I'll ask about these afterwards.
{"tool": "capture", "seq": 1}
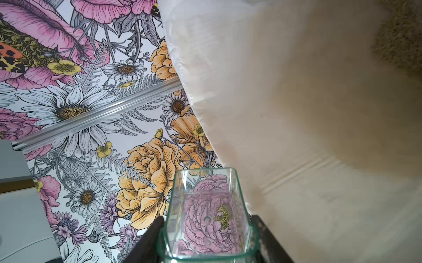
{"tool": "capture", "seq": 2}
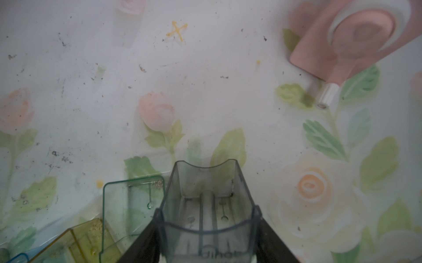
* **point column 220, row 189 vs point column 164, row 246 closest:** Point column 164, row 246
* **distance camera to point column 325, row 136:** 144 millimetres
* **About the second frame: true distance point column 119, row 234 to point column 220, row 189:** 105 millimetres
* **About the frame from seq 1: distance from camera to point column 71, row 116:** 591 millimetres
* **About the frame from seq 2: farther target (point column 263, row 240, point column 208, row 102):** Point column 208, row 102
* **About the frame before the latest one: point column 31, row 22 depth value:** 276 millimetres
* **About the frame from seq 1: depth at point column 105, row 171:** 618 millimetres
